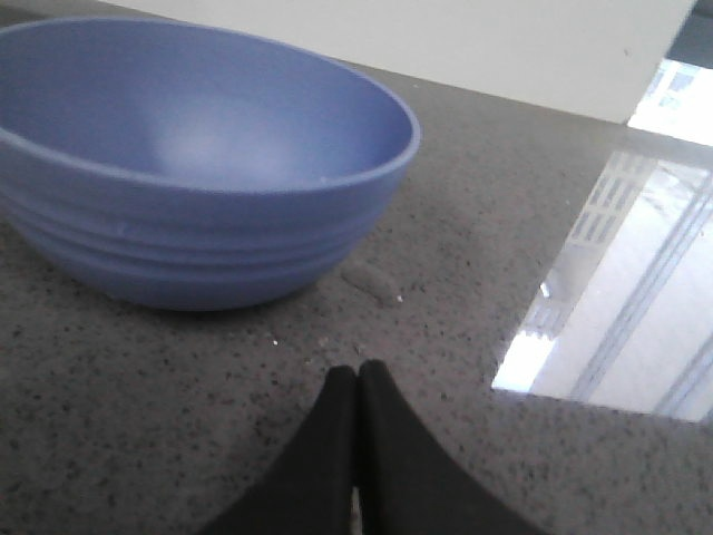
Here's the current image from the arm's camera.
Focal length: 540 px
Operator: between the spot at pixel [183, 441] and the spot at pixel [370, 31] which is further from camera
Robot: The spot at pixel [370, 31]
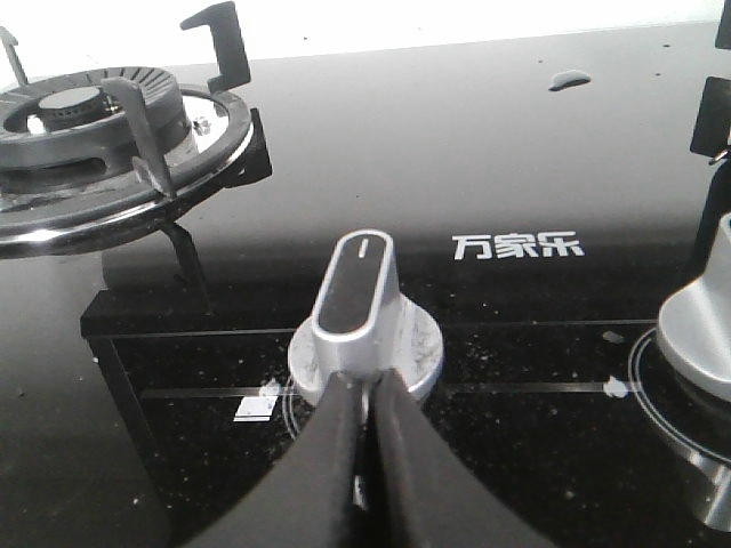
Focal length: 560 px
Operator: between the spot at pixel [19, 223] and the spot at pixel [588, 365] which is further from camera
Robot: The spot at pixel [19, 223]
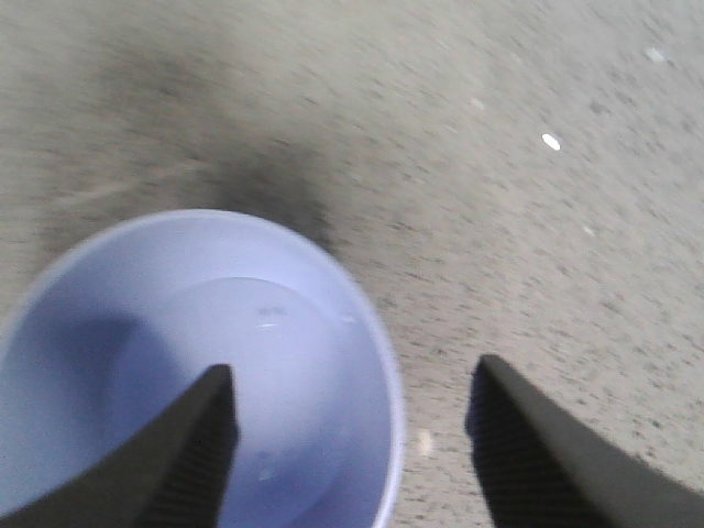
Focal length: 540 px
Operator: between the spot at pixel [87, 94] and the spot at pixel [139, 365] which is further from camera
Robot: The spot at pixel [87, 94]
